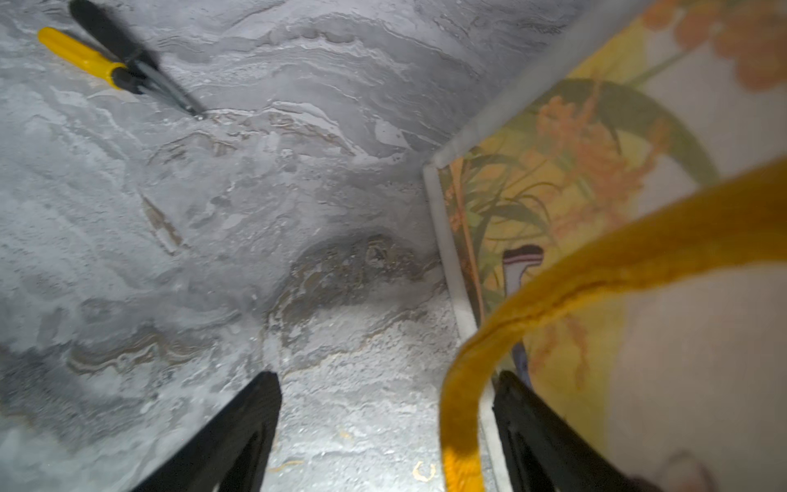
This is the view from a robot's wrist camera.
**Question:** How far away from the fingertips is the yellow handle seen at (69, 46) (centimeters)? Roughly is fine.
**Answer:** Distance is 33 centimeters.

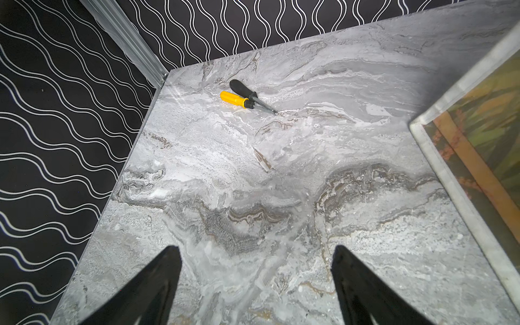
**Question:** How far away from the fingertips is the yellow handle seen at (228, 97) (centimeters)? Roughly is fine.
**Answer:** Distance is 31 centimeters.

